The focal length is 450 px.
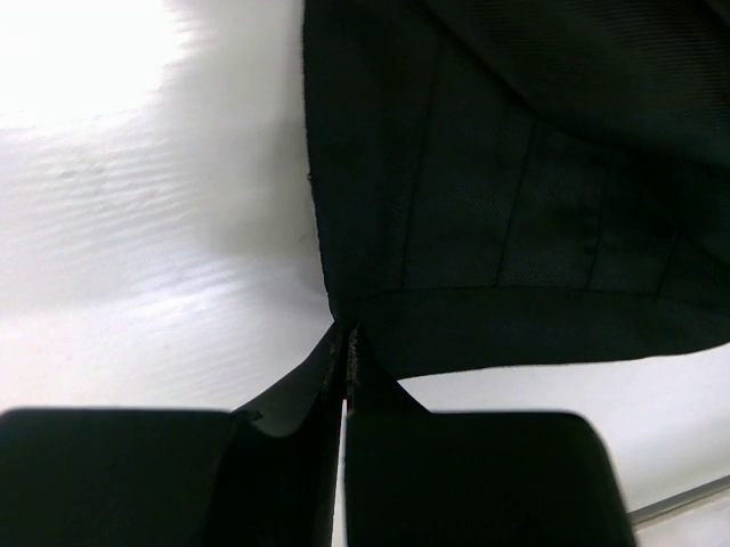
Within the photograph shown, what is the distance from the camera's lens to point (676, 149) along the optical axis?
0.15 meters

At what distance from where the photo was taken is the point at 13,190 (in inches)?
5.22

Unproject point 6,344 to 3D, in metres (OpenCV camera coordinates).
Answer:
(-0.125, 0.023, 0.155)

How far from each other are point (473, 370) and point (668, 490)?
262mm

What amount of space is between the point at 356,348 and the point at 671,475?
1.118 ft

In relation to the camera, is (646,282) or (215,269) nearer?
(215,269)

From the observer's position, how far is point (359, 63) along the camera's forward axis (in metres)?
0.13

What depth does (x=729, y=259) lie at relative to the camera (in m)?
0.18

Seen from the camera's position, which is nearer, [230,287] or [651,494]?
[230,287]

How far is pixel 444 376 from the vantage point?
218 millimetres

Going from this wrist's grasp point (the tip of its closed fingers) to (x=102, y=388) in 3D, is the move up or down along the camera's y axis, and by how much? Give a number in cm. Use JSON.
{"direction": "down", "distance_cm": 2.6}

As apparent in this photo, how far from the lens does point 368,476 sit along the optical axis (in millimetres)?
31

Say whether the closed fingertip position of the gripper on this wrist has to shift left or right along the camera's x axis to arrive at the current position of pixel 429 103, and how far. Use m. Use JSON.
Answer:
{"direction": "right", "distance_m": 0.027}

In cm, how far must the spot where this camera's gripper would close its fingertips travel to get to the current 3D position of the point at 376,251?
3.1

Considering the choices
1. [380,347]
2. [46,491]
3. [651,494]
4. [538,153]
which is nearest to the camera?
[46,491]

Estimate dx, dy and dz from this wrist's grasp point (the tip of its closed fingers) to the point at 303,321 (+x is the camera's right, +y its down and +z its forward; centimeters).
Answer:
(-1.9, 0.1, 3.2)

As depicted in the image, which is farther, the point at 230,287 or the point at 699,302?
the point at 699,302

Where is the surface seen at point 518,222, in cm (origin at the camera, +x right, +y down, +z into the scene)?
(5.7, -2.1, 16.7)

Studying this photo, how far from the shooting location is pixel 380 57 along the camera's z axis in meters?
0.13

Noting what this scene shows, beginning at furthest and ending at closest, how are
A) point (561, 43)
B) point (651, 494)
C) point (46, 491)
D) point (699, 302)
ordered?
point (651, 494) > point (699, 302) > point (561, 43) > point (46, 491)

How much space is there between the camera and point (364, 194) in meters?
0.15

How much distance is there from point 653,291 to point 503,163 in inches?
3.80

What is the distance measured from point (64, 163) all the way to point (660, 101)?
182 mm

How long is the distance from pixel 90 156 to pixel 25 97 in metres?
0.02

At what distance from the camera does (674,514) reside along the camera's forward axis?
0.35m

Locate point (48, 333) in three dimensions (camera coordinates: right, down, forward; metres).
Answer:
(-0.112, 0.020, 0.157)

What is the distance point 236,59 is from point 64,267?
88 mm
